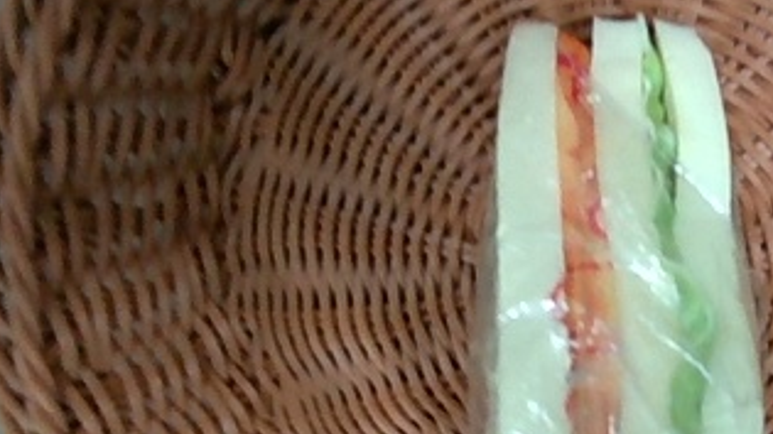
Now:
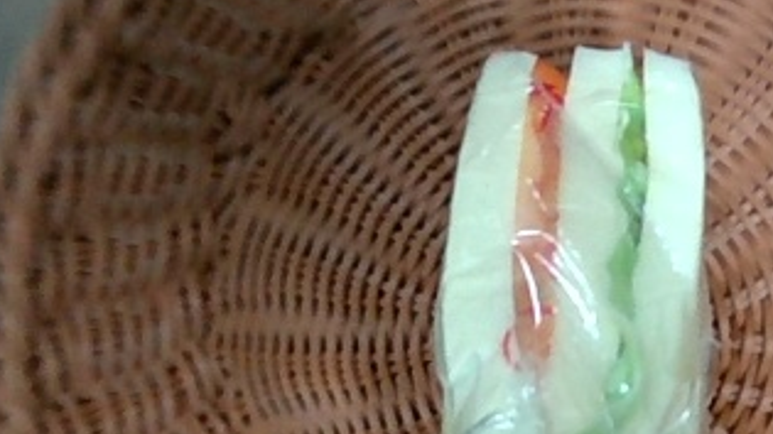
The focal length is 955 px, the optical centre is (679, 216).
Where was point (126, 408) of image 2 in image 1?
[150, 379]
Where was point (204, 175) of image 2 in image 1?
[206, 127]
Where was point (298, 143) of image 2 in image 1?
[302, 86]
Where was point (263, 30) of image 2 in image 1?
out of view
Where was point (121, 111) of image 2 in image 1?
[109, 64]
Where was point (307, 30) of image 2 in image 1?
out of view
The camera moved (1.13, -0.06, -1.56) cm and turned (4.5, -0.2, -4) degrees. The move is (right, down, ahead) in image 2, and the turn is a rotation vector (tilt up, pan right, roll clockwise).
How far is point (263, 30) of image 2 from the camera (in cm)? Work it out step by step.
In image 1: out of view, so can't triangulate
Depth by eye ≈ 25.5 cm
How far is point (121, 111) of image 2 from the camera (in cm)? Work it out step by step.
In image 1: (109, 64)
Lens distortion: small
Corrected for the turn = (109, 64) rotated by (-4.5, 0.2, 4) degrees = (129, 102)
Parallax in y = 102 - 111 = -9 px, too small to triangulate
Depth by eye ≈ 23.8 cm
